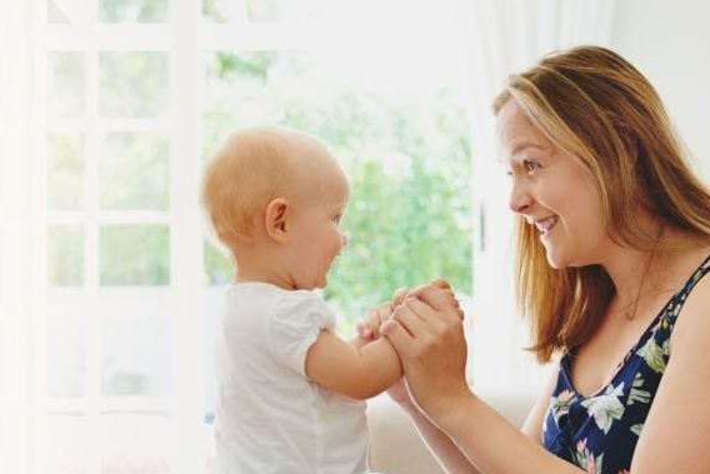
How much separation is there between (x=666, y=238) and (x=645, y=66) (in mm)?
2553

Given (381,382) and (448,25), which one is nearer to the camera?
(381,382)

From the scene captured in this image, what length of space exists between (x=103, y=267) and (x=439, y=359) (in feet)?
9.69

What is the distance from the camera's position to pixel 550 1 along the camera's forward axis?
146 inches

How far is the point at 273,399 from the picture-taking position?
1.31 metres

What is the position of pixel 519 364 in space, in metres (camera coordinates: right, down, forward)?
(0.59, 0.45, 3.67)

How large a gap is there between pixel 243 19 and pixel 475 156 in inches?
176

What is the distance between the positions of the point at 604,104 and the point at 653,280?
0.25m

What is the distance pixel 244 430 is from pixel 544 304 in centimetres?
53

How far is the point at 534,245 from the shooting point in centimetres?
163

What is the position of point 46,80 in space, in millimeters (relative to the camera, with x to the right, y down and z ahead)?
(-1170, -593, 3950)

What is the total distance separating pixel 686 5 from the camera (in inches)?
149

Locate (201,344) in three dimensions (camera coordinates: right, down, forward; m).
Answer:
(-0.58, 0.41, 3.90)

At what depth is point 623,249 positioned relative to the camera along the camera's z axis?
1.40 m

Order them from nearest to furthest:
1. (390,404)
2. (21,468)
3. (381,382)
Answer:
(381,382) → (390,404) → (21,468)

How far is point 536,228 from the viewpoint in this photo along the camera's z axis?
5.22 feet

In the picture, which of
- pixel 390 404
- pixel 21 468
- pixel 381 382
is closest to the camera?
pixel 381 382

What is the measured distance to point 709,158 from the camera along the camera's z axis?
3.75m

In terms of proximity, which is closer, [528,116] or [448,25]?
[528,116]

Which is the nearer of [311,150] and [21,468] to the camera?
[311,150]

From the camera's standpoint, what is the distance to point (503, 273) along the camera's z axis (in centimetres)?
371

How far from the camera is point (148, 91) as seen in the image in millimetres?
4037

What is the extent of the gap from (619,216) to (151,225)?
300 centimetres
